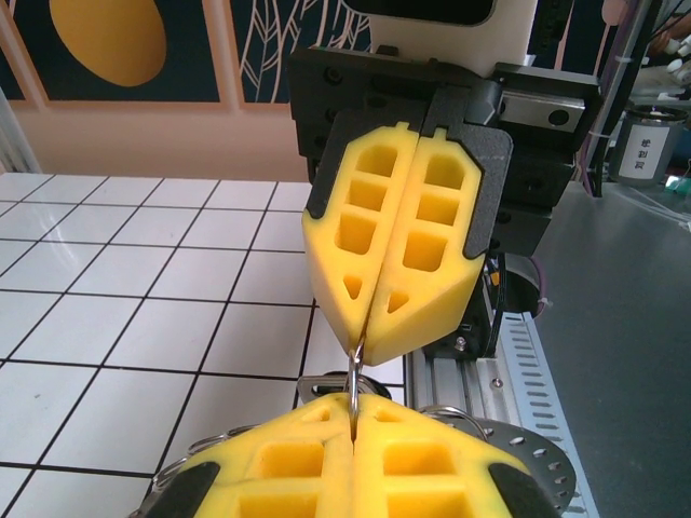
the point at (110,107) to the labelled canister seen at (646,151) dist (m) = 0.880
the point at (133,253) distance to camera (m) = 0.565
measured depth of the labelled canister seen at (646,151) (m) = 0.651
